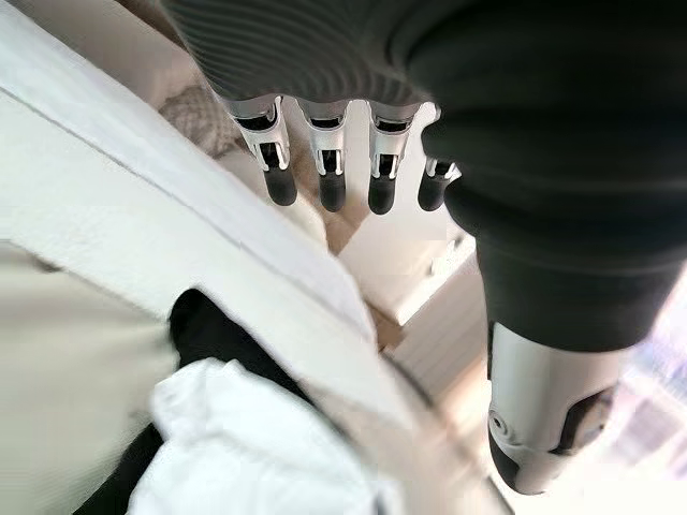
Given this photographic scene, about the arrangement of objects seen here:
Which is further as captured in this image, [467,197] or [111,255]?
[111,255]

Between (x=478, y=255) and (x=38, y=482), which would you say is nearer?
(x=478, y=255)

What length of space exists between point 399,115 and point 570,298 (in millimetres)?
96

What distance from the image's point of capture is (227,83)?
8.0 cm

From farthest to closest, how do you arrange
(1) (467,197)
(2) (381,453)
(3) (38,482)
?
(2) (381,453) > (3) (38,482) > (1) (467,197)

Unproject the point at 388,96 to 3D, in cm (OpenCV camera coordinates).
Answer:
(0.8, -4.1, 7.7)

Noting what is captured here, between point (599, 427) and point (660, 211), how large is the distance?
0.055 metres

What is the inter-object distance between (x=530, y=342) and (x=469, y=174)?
35mm

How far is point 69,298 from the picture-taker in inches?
12.66

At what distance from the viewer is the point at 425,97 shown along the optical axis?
0.078 metres

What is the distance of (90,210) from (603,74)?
0.575 meters

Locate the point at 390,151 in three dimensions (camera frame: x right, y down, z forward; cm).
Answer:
(1.7, -5.7, 15.4)

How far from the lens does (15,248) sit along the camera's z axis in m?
0.321

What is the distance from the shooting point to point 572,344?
62mm

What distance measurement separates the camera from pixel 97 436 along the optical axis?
25.1 cm

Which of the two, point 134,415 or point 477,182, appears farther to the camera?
point 134,415

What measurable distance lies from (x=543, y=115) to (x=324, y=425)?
14.40 inches

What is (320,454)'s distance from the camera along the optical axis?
1.081ft

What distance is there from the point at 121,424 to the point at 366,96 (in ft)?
1.036

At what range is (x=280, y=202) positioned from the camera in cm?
18.9

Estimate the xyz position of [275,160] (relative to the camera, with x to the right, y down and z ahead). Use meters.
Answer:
(-0.035, -0.053, 0.153)

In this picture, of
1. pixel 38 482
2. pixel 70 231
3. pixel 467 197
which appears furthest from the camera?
pixel 70 231

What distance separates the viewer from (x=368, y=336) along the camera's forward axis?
1.088 meters
